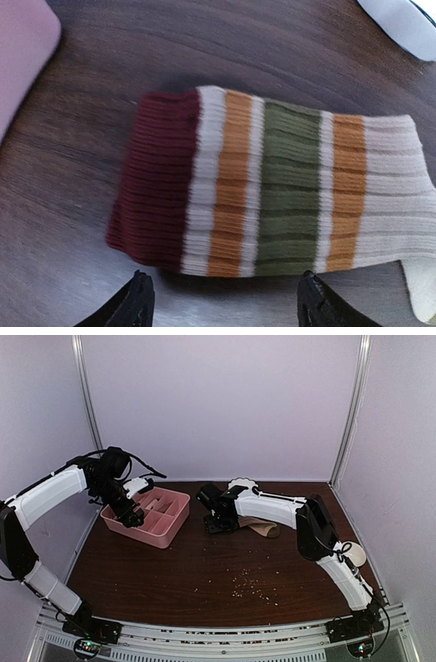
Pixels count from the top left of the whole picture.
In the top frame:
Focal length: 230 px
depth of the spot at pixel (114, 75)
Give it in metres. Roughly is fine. About 0.11 m
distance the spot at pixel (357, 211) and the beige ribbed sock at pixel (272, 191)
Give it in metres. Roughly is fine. About 0.05 m
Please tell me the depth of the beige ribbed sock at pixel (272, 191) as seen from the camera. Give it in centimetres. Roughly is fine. About 10 cm
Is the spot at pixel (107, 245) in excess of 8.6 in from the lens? No
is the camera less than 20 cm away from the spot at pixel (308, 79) Yes
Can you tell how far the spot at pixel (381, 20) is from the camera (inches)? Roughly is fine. About 4 in
